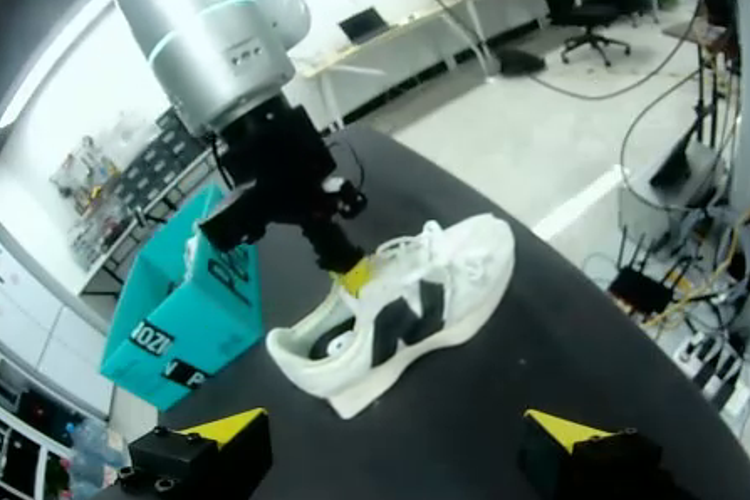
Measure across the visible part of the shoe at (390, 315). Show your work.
Actual size ≈ 27.9 cm
Opposite edges: (291, 381), (512, 234)
Apparent size = sqrt((512 - 291)^2 + (381 - 234)^2) = 265 px
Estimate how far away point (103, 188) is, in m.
2.340
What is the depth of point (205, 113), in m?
0.197
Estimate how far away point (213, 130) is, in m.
0.219
